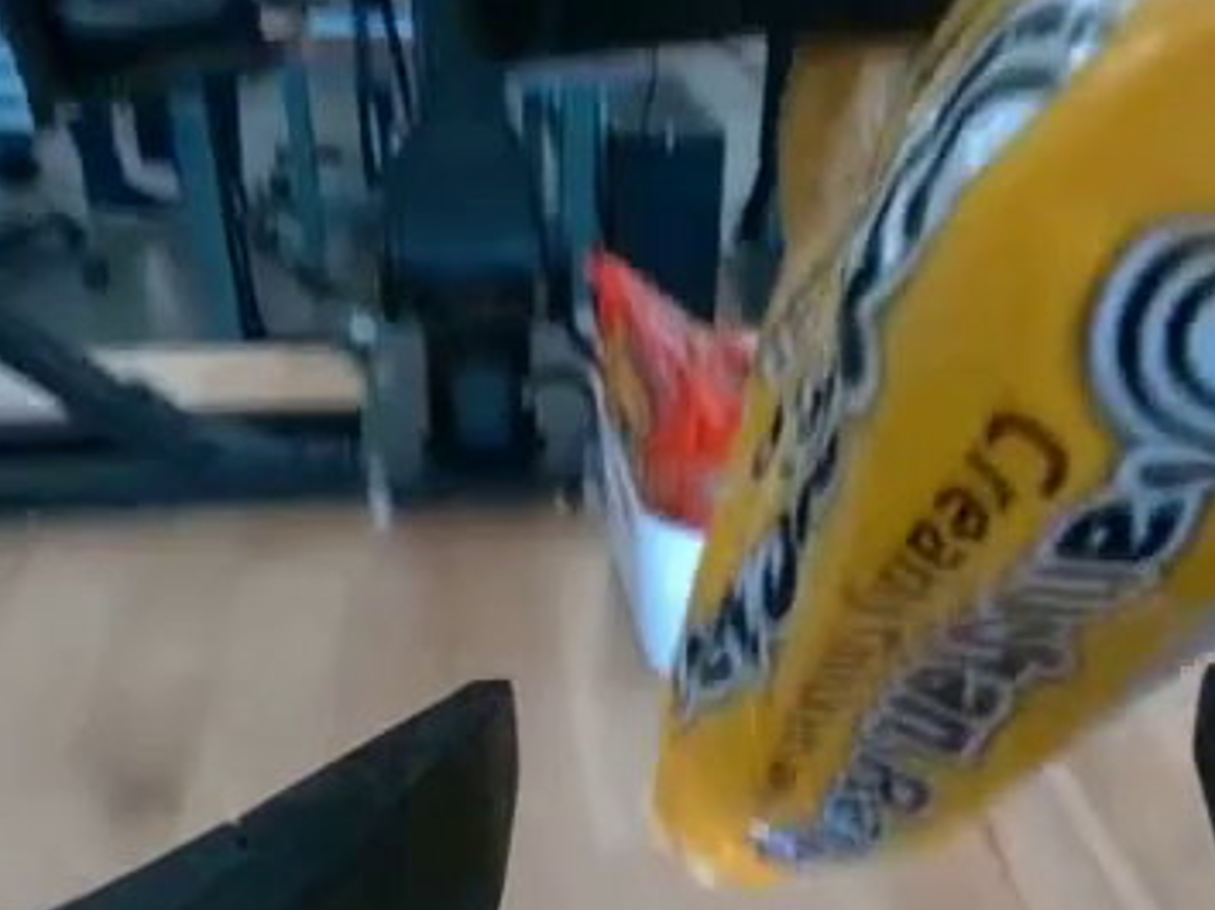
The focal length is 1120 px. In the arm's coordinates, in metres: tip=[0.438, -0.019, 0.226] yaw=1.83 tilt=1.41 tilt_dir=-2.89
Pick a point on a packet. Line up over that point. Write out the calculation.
Packet: pixel (1151, 386)
Going straight down, the gripper lands at: (850, 748)
Gap right in the picture ≈ 0.013 m
Gap up in the picture ≈ -0.019 m (as if seen from straight overhead; perspective puts the point's pixel above the landing spot)
Picture right, in the arm's axes = (cos(yaw), sin(yaw)) = (cos(1.83), sin(1.83)) = (-0.256, 0.967)
Picture up, in the arm's axes = (-sin(yaw), cos(yaw)) = (-0.967, -0.256)
Move = gap right × picture right + gap up × picture up = 0.013 × (-0.256, 0.967) + (-0.019) × (-0.967, -0.256) = (0.015, 0.017) m
Target = tip + move = (0.438, -0.019) + (0.015, 0.017) = (0.453, -0.002) m
Length of the move = √(0.015² + 0.017²) = 0.023 m
Lined up before the move (within 0.02 m)? 0.023 ≥ 0.02, so no
